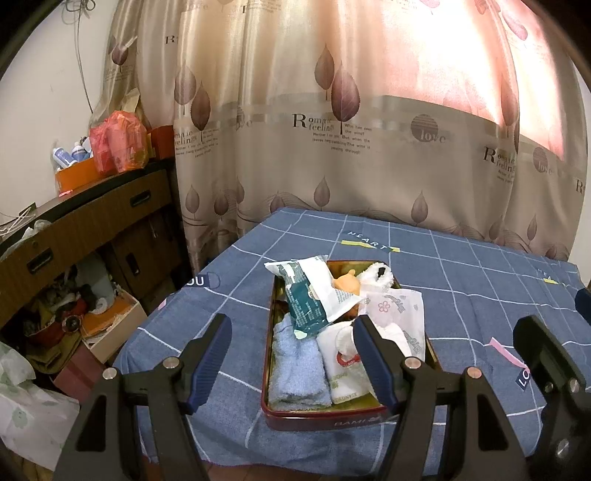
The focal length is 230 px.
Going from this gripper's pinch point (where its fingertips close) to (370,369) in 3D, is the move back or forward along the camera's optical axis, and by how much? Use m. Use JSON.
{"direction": "back", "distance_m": 0.043}

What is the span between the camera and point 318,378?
0.190m

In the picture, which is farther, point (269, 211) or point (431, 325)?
point (269, 211)

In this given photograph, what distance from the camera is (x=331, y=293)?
0.792 ft

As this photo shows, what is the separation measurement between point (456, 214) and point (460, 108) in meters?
0.304

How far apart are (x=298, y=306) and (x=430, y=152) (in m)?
0.529

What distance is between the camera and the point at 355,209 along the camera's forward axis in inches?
24.36

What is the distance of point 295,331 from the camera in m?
0.229

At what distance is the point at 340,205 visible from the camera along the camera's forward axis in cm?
63.2

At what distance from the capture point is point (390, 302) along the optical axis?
0.812 feet

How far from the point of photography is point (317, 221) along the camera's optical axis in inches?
23.80

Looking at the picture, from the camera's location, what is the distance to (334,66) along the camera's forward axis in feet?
1.363

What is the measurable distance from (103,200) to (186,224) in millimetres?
303

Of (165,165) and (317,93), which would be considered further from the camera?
(165,165)

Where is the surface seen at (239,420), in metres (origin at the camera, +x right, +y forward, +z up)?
(-0.052, 0.180, -0.165)

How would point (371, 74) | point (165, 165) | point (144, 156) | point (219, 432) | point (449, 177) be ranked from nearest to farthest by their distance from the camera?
point (219, 432) → point (371, 74) → point (449, 177) → point (144, 156) → point (165, 165)

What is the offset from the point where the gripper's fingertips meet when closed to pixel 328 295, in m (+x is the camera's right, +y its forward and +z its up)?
(0.040, 0.110, -0.008)

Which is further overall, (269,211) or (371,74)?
(269,211)

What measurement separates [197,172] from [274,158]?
243 millimetres

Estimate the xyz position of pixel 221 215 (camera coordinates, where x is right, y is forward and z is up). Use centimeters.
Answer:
(-26.4, 81.5, 15.0)

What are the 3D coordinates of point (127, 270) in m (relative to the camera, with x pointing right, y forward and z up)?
(-0.601, 0.673, -0.054)

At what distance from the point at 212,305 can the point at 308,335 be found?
174 mm

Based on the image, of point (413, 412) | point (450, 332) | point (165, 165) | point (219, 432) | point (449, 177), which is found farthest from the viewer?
point (165, 165)

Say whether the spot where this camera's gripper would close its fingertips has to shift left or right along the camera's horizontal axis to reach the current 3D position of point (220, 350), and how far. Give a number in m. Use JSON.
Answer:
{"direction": "left", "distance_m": 0.032}

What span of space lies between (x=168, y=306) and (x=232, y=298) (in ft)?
0.348

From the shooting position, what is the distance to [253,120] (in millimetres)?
550

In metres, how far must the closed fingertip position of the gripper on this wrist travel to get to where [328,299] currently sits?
0.117
